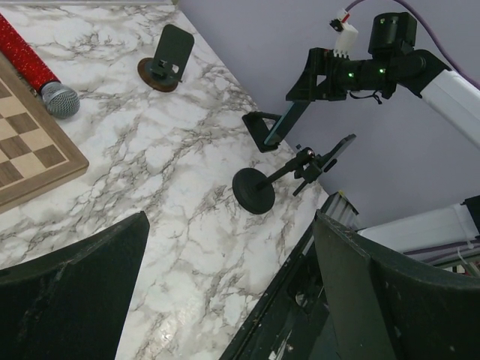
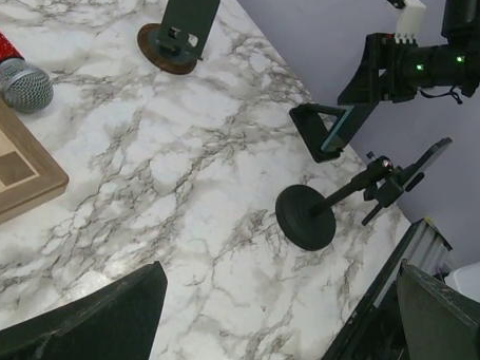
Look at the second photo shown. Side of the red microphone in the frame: left.
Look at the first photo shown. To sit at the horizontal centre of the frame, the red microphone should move right.
